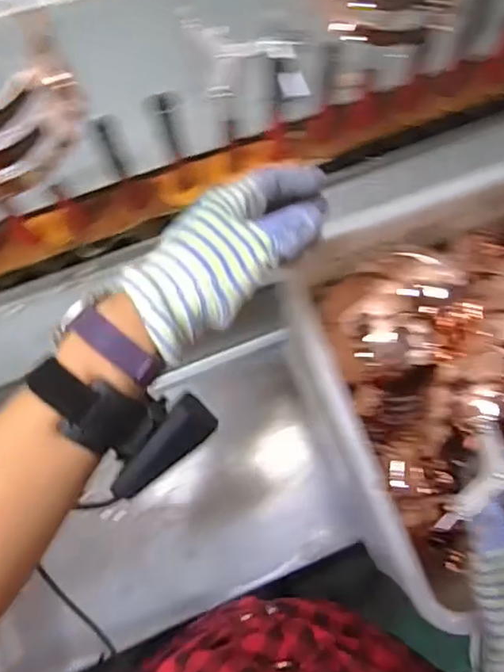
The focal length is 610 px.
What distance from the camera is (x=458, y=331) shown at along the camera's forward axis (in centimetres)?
53.9

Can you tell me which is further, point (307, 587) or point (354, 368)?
point (307, 587)

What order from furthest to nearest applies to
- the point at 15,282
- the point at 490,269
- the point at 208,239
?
the point at 15,282 > the point at 490,269 > the point at 208,239

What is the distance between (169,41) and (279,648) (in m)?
0.671

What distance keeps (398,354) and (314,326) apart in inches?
3.06

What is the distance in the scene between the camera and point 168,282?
13.50 inches

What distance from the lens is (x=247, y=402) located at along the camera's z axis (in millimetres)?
1066

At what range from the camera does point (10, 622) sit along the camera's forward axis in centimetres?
73.7

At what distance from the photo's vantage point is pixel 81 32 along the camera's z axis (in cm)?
73.9

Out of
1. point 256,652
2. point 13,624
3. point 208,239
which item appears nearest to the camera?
point 208,239

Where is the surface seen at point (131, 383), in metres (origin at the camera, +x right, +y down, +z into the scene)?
(-0.064, 0.026, 0.346)

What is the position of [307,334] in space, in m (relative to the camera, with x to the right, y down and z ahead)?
(0.049, -0.002, 0.511)

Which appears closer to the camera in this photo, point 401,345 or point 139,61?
point 401,345

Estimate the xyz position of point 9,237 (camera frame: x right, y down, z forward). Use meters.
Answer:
(-0.234, -0.098, 0.637)

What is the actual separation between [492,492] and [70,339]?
27.7cm

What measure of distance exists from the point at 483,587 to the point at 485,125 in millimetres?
526

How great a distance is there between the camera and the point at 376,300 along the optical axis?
55.5 centimetres

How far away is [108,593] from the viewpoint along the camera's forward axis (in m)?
0.732

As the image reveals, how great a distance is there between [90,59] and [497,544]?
2.244ft

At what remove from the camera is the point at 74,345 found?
0.344m

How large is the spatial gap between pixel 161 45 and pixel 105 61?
0.069 m

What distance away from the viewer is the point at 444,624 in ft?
1.469

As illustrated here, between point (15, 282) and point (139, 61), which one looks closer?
point (15, 282)
